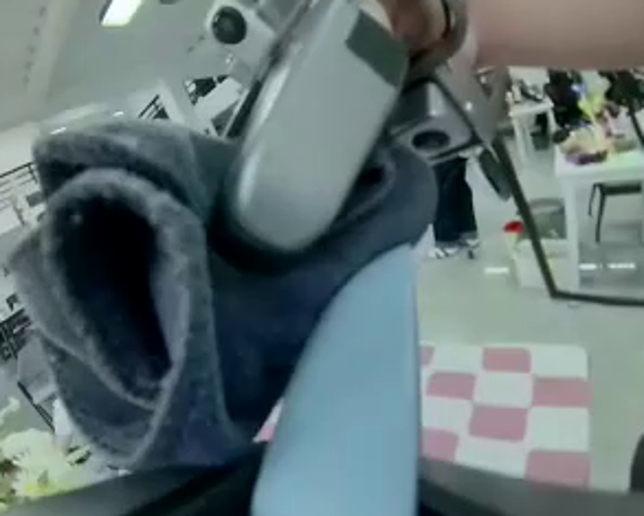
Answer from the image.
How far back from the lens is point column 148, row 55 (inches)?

approximately 113.7 in

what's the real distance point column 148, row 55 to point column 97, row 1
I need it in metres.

approximately 1.201 m

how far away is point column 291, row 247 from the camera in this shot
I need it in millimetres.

approximately 96 mm

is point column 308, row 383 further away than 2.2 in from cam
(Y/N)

Y

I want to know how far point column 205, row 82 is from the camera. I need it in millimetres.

approximately 4613 mm

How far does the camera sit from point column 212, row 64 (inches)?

approximately 139.3 in

